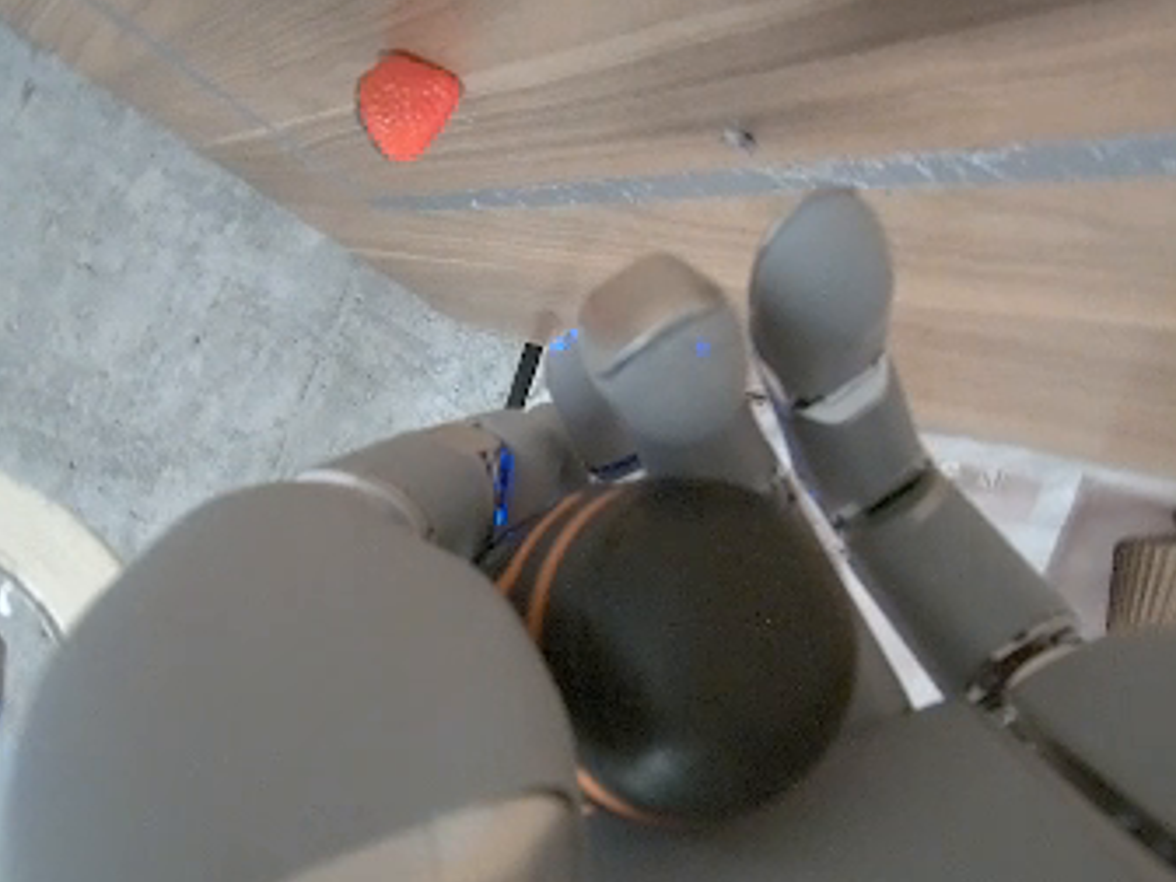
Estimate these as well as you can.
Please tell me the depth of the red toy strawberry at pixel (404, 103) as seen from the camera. about 14.3 in
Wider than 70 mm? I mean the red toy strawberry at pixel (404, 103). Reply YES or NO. NO
